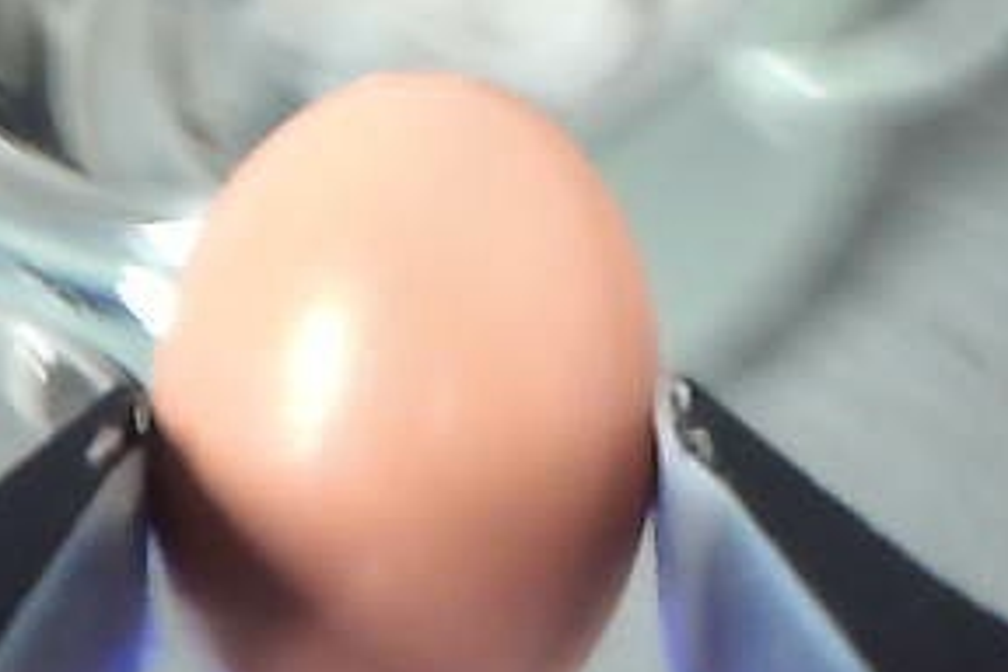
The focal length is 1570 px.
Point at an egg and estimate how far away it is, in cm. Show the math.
Location: (404, 369)
Edge pixels: (159, 430), (652, 430)
Span in the image = 652 − 159 = 493 px
Physical span ≈ 3.7 cm
Distance from the camera = focal length × physical span / span in the image = 1570 × 3.7 / 493 = 11.8 cm
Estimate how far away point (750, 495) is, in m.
0.11
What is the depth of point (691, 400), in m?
0.13
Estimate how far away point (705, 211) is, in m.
0.31
